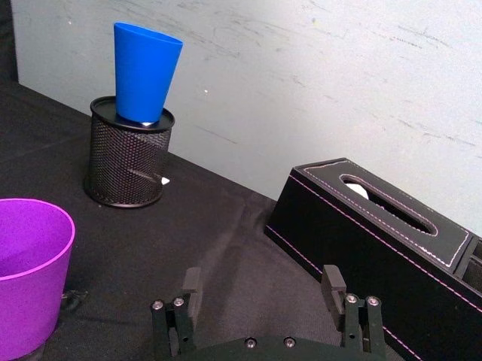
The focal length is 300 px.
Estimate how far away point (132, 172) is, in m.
0.31
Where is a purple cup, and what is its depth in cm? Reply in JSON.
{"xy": [38, 231], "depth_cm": 18.7}
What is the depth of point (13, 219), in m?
0.18
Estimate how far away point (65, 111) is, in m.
0.48
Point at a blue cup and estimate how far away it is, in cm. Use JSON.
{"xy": [147, 53], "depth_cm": 25.5}
